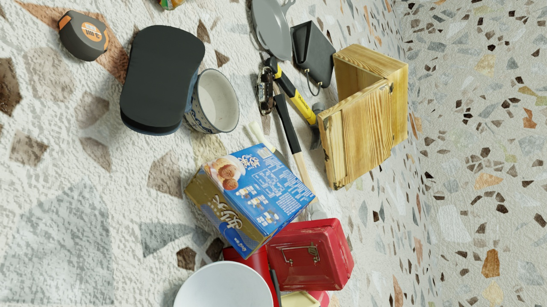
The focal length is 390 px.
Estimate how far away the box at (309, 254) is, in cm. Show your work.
Endpoints: (267, 255), (352, 255)
True size ~ 17.5 cm
Apparent size = 352 - 267 = 85 px
Depth = focal length * true size / apparent size = 390 * 17.5 / 85 = 80.3 cm
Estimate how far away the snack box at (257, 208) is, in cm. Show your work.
Endpoints: (210, 160), (276, 234)
True size ~ 17.6 cm
Apparent size = sqrt((276 - 210)**2 + (234 - 160)**2) = 99 px
Depth = focal length * true size / apparent size = 390 * 17.6 / 99 = 69.3 cm
